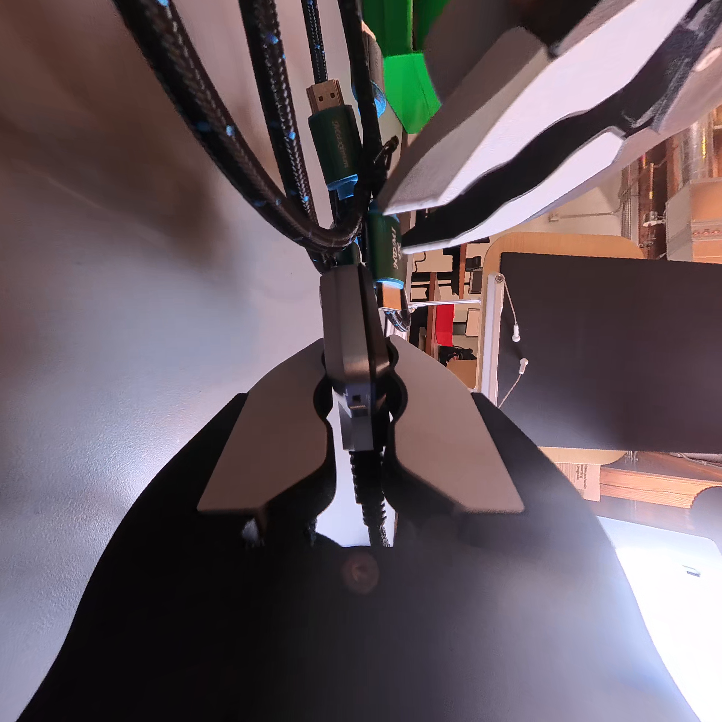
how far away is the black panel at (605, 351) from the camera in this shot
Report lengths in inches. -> 17.7 inches
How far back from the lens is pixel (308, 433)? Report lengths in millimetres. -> 80 millimetres
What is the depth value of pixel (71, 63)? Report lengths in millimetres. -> 86 millimetres
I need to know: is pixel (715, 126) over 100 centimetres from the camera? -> yes
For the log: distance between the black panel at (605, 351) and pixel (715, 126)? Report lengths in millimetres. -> 4728 millimetres
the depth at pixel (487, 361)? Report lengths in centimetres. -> 44.1 centimetres
